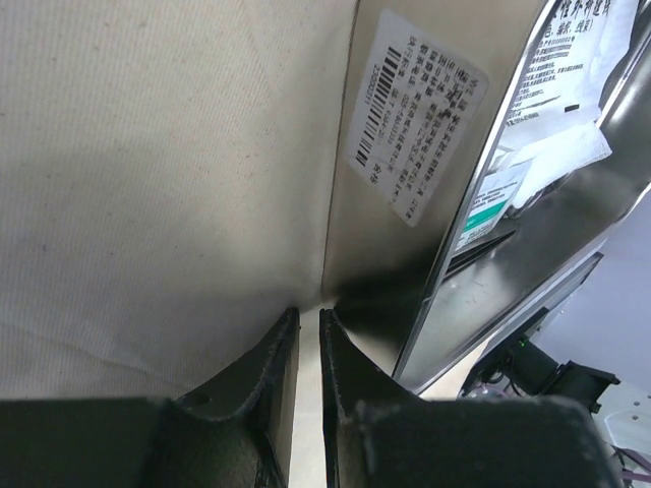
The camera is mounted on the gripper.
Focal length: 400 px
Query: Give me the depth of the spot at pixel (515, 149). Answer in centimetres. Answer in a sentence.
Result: The camera is separated from the spot at pixel (515, 149) by 15.1 centimetres.
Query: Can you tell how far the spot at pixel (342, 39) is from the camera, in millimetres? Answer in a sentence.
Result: Looking through the camera, the spot at pixel (342, 39) is about 88 millimetres away.
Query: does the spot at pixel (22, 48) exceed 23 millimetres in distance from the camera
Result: yes
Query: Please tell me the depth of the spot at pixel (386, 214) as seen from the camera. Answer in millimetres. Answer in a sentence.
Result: From the viewpoint of this photo, the spot at pixel (386, 214) is 98 millimetres away.
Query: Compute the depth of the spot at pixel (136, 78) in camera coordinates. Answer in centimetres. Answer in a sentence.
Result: From the lens, the spot at pixel (136, 78) is about 6.7 centimetres away.
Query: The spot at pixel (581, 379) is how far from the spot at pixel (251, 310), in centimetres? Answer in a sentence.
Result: The spot at pixel (251, 310) and the spot at pixel (581, 379) sit about 53.9 centimetres from each other.
